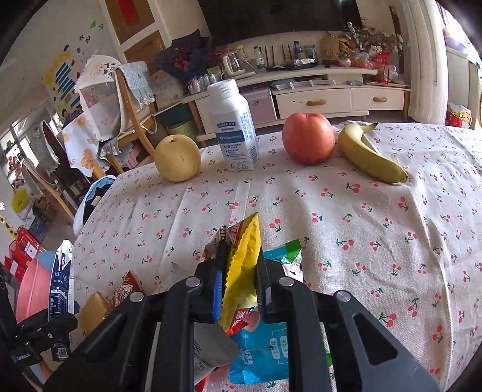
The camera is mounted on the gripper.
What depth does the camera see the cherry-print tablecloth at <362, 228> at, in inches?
6.3 inches.
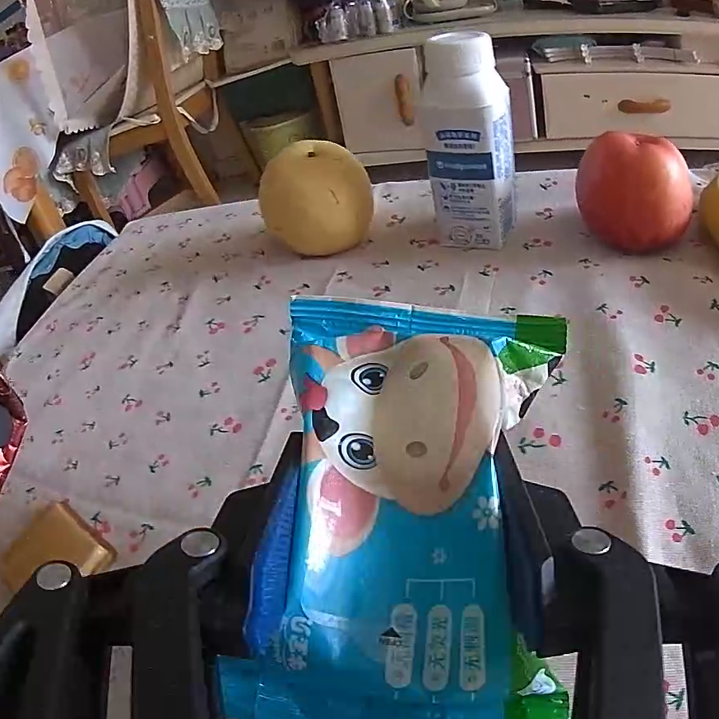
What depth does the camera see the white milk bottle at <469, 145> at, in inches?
11.0 inches.
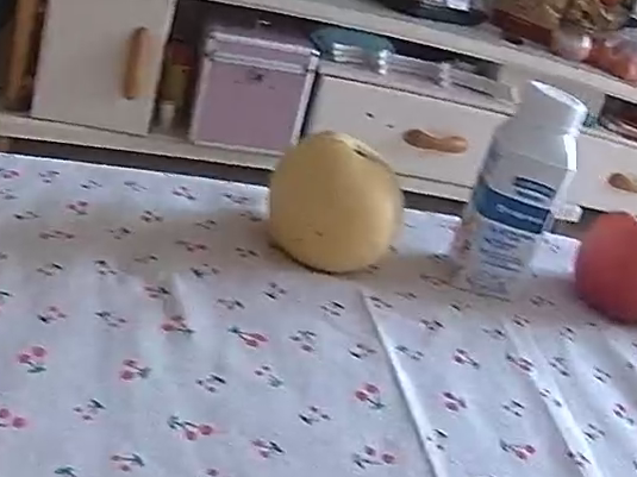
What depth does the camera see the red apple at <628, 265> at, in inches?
18.0 inches.
